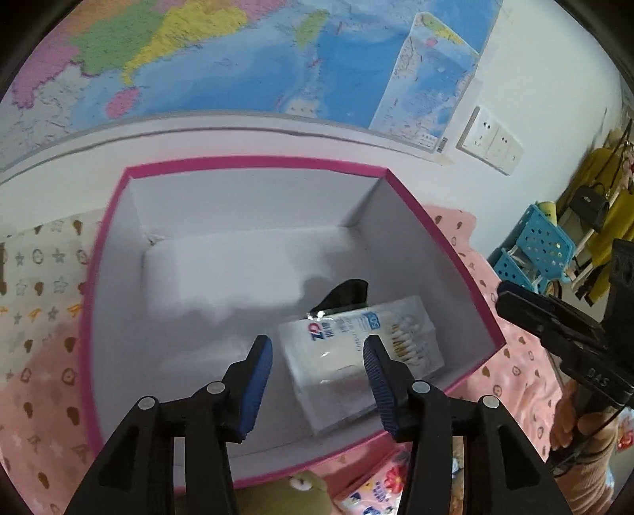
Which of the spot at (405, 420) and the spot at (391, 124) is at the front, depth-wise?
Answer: The spot at (405, 420).
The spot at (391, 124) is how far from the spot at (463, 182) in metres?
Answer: 0.23 m.
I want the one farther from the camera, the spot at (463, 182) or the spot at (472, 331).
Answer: The spot at (463, 182).
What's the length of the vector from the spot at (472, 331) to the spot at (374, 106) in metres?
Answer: 0.27 m.
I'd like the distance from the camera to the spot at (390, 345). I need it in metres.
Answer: 0.20 m.
